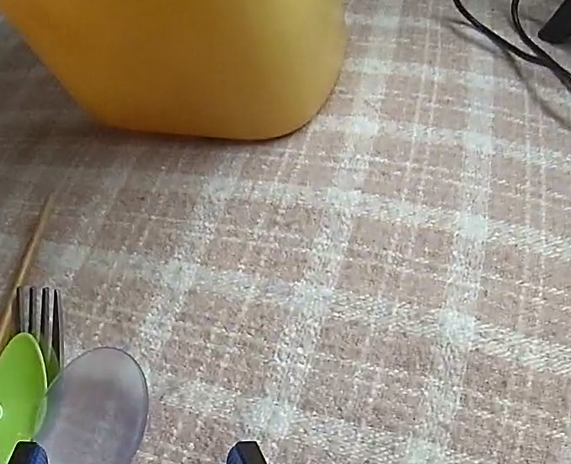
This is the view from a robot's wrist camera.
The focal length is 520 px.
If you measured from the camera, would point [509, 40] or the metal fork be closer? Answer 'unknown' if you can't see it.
metal fork
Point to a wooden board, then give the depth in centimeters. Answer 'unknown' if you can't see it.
unknown
